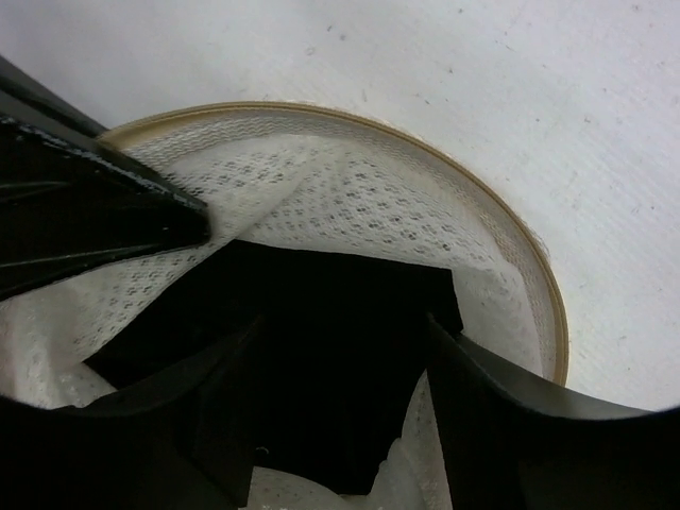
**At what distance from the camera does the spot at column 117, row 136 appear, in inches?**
4.5

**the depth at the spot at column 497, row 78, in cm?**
18.7

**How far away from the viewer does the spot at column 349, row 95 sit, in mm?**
193

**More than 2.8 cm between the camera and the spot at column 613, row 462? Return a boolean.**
True

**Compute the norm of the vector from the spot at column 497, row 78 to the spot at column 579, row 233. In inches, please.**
3.1

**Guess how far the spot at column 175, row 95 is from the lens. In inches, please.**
7.9

